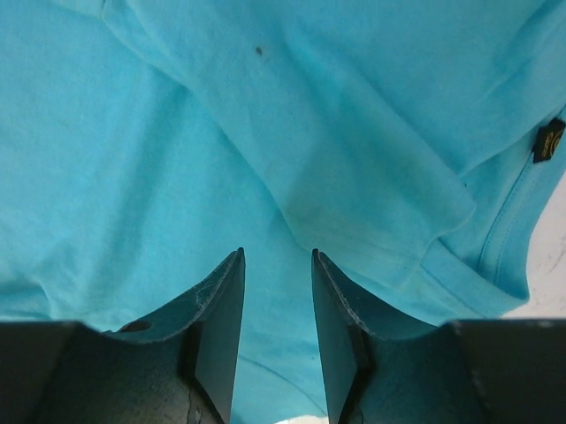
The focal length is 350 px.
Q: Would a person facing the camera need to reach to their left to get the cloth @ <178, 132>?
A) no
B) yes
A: A
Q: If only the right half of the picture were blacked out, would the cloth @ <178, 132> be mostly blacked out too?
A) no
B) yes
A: A
